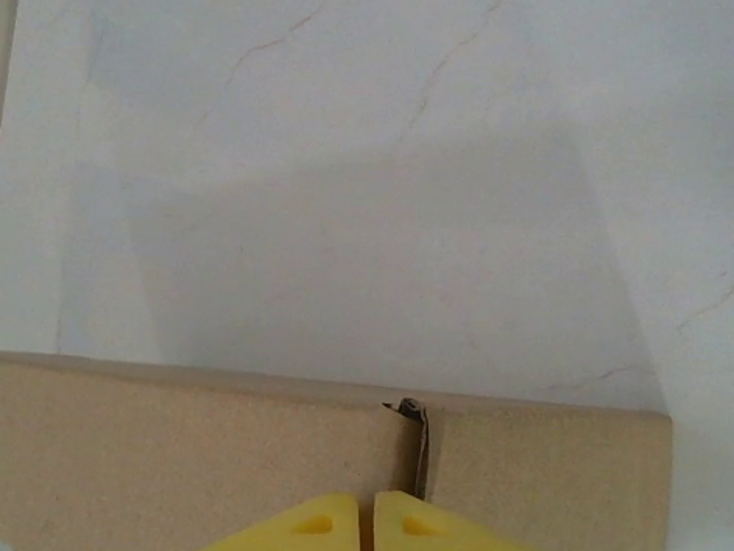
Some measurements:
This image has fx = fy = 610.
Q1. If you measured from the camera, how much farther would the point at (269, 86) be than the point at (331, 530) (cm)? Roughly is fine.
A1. 30 cm

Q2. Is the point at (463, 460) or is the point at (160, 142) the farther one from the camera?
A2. the point at (160, 142)

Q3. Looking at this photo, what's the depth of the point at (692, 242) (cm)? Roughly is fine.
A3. 22 cm

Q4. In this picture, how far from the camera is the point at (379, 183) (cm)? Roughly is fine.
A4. 31 cm

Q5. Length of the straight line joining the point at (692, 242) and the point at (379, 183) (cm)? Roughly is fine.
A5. 15 cm

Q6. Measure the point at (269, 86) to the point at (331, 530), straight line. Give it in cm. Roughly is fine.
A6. 34 cm

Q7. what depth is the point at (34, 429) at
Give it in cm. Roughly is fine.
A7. 17 cm

